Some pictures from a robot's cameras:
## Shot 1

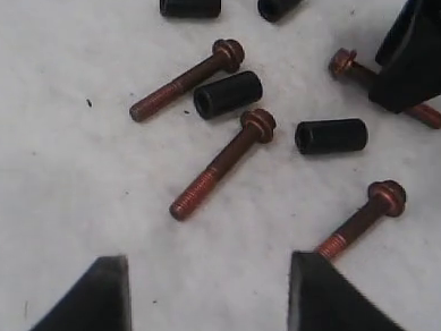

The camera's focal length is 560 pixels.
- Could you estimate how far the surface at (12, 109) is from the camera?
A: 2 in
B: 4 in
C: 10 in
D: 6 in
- C
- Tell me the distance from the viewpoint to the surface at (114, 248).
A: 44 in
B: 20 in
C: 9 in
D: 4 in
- C
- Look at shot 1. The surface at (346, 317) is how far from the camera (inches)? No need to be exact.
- 4 in
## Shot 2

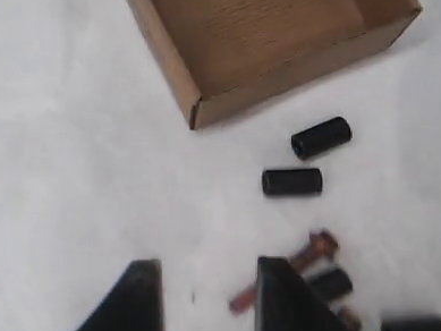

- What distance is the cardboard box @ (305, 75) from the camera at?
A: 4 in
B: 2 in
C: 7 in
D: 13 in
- D
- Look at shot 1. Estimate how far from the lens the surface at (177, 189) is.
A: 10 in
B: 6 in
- A
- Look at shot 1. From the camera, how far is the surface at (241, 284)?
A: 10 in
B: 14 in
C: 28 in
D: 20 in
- A
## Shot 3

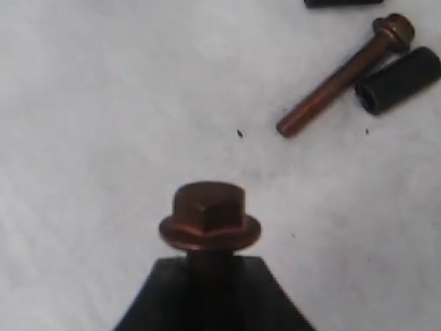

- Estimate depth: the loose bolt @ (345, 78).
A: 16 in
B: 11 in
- B
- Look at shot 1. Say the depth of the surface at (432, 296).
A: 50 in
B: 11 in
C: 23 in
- B
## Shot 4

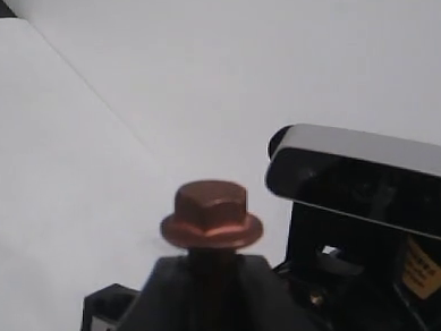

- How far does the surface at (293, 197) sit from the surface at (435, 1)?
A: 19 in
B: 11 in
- A
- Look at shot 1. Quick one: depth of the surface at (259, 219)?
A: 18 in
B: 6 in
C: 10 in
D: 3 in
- C
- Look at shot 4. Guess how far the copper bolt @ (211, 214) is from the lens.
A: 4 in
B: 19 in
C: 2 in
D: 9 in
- A
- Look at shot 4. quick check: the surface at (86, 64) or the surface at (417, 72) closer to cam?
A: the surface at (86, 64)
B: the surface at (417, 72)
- B
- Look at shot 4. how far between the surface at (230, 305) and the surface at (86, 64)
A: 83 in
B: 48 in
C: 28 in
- C
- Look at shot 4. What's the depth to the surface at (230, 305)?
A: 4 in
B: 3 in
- A
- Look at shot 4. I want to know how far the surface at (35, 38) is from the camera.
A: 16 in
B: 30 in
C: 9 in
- B
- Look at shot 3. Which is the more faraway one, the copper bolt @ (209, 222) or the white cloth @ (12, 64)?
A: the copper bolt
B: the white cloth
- B
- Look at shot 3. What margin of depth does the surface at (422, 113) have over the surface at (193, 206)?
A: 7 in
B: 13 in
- A
